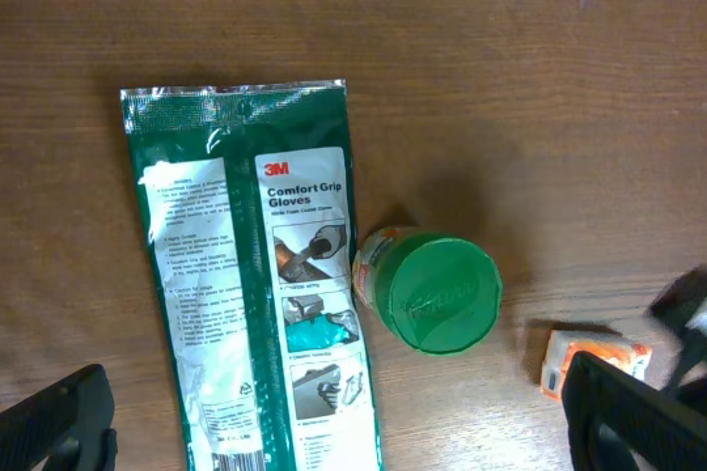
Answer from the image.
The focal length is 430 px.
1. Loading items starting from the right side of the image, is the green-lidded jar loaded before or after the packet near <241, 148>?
before
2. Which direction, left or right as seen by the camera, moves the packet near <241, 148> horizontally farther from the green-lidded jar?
left
